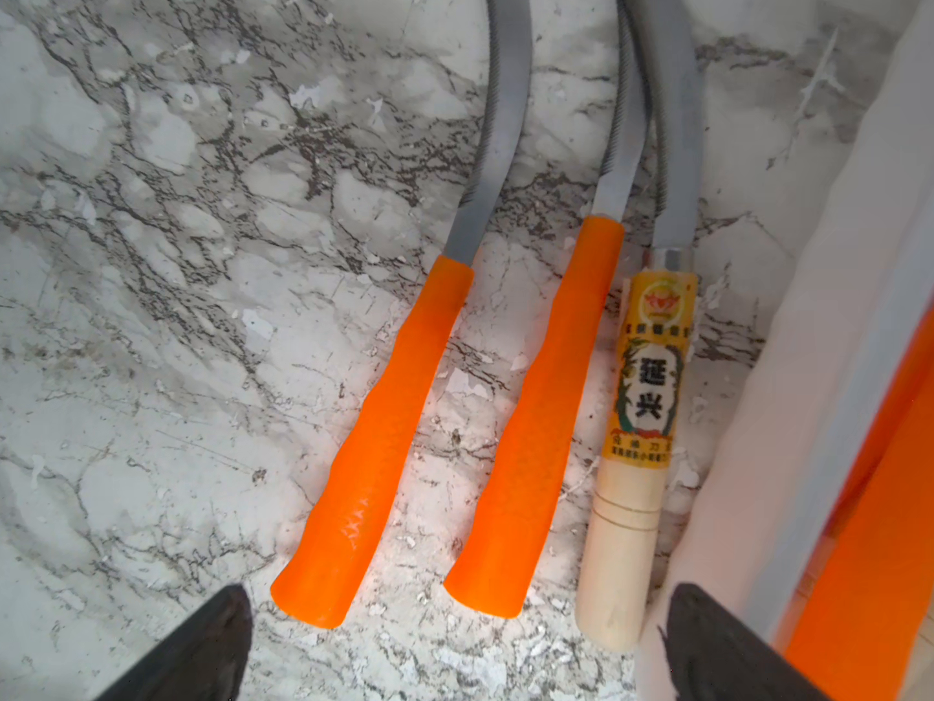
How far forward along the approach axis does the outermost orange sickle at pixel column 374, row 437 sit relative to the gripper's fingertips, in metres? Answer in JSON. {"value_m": 0.074}
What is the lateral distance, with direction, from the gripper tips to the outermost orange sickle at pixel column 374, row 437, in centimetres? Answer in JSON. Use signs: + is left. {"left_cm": 2.9}
